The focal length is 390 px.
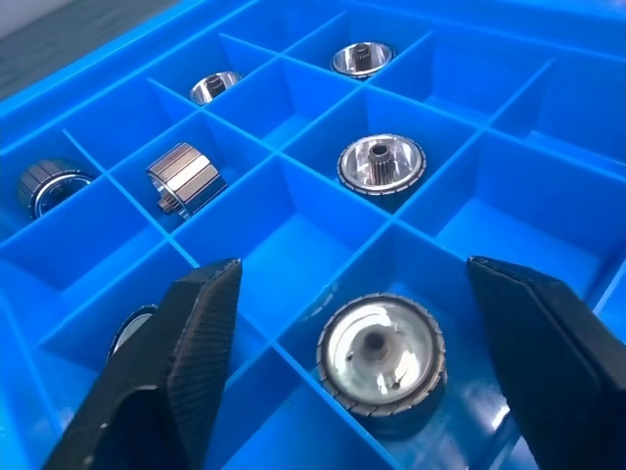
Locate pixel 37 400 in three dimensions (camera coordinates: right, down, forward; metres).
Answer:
(-0.071, 0.042, 0.100)

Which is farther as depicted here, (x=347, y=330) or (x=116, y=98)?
(x=116, y=98)

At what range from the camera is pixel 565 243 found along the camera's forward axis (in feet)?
0.43

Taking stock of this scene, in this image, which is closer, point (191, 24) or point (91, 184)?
point (91, 184)

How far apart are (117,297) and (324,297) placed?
0.233 ft

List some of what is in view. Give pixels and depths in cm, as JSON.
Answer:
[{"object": "roller", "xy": [381, 355], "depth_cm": 10.6}]

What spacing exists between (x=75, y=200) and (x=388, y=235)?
4.98 inches

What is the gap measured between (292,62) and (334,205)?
8.5 cm

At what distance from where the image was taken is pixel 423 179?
0.490 feet

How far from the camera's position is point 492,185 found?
14.2cm

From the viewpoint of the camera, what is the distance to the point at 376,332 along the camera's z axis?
0.11m

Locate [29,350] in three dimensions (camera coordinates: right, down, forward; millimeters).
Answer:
(-81, 32, 111)

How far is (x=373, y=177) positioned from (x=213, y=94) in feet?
0.35

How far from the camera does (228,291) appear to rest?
95 millimetres

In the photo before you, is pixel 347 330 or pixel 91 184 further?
pixel 91 184

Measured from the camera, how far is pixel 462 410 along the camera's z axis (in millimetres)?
113

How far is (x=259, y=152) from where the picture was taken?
15.7cm

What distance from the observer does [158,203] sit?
0.16 meters
